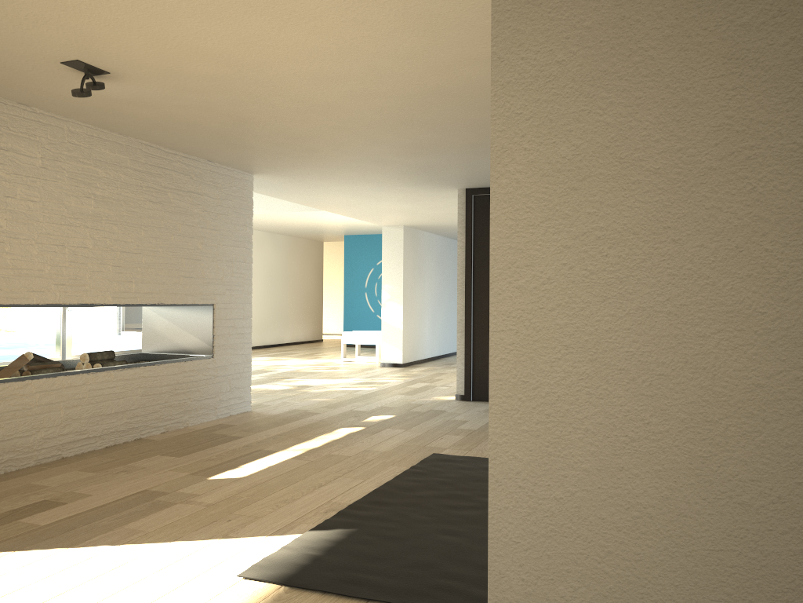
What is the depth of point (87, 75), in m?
3.09
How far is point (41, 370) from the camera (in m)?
4.16
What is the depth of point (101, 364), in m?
4.68
